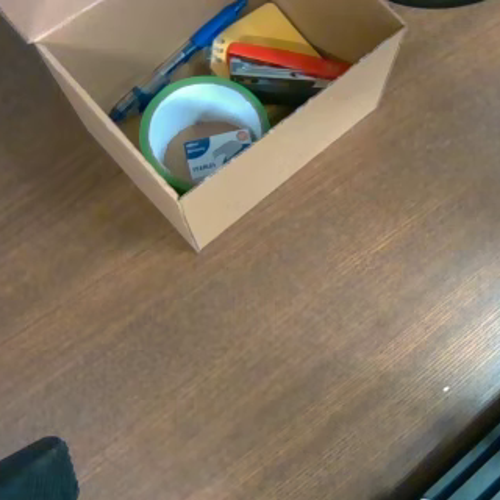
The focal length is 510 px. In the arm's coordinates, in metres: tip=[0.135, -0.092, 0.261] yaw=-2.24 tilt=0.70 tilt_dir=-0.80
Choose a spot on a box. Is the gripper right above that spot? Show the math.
Box: at (102, 39)
Spot straight below the gripper: (282, 420)
Error right in the picture ≈ -0.128 m
Error up in the picture ≈ 0.243 m
Picture right, in the arm's axes = (cos(yaw), sin(yaw)) = (cos(-2.24), sin(-2.24)) = (-0.620, -0.784)
Picture up, in the arm's axes = (-sin(yaw), cos(yaw)) = (0.784, -0.620)
Move = error right × picture right + error up × picture up = -0.128 × (-0.620, -0.784) + 0.243 × (0.784, -0.620) = (0.270, -0.050) m
Target = tip + move = (0.135, -0.092) + (0.270, -0.050) = (0.405, -0.142) m
Distance to move = √(0.270² + (-0.050)²) = 0.275 m
Lined up (within 0.02 m)? 0.275 ≥ 0.02, so no
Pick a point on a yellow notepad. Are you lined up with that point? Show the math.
Yellow notepad: at (266, 30)
Spot straight below the gripper: (282, 420)
Error right in the picture ≈ -0.024 m
Error up in the picture ≈ 0.307 m
Picture right, in the arm's axes = (cos(yaw), sin(yaw)) = (cos(-2.24), sin(-2.24)) = (-0.620, -0.784)
Picture up, in the arm's axes = (-sin(yaw), cos(yaw)) = (0.784, -0.620)
Move = error right × picture right + error up × picture up = -0.024 × (-0.620, -0.784) + 0.307 × (0.784, -0.620) = (0.256, -0.172) m
Target = tip + move = (0.135, -0.092) + (0.256, -0.172) = (0.391, -0.264) m
Distance to move = √(0.256² + (-0.172)²) = 0.308 m
Lined up (within 0.02 m)? 0.308 ≥ 0.02, so no
